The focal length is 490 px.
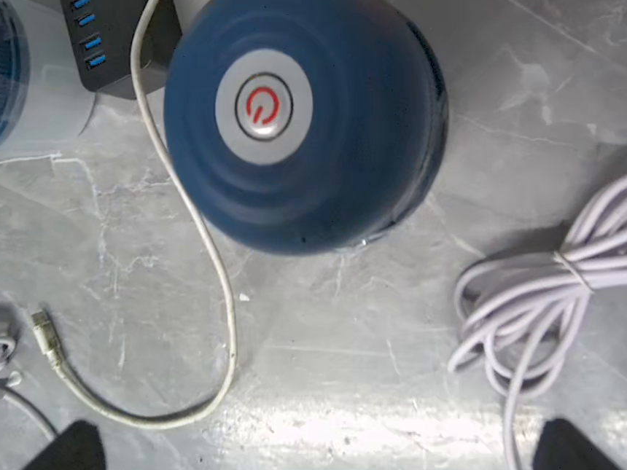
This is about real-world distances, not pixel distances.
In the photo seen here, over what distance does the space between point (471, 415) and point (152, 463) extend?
185mm

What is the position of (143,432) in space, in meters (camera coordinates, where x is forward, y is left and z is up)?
(0.305, 0.101, -0.107)

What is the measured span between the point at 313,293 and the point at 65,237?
0.165m

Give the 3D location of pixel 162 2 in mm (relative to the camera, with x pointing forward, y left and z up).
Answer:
(252, 82, 119)

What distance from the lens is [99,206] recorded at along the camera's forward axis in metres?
0.296

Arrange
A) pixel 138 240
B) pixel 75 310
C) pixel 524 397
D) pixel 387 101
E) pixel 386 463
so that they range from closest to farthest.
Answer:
pixel 387 101 < pixel 524 397 < pixel 386 463 < pixel 138 240 < pixel 75 310

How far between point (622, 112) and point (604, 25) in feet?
0.116

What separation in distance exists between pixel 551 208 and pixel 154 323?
8.62 inches

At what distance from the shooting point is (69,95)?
0.261 meters

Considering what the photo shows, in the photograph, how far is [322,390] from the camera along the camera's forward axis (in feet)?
0.868

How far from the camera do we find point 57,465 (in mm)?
97

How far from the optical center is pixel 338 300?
0.256 meters

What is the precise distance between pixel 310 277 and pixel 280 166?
0.422 ft

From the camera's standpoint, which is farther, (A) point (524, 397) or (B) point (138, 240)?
(B) point (138, 240)

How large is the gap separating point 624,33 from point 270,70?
16.3 centimetres

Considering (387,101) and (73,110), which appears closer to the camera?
(387,101)

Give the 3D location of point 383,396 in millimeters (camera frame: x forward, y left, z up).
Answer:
(254, -35, -72)

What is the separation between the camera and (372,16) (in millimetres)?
136

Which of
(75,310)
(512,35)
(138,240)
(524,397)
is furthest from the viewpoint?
(75,310)

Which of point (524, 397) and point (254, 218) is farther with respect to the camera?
point (524, 397)

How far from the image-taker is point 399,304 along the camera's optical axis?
0.808 feet

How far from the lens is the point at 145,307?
0.964ft

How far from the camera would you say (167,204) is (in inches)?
11.05
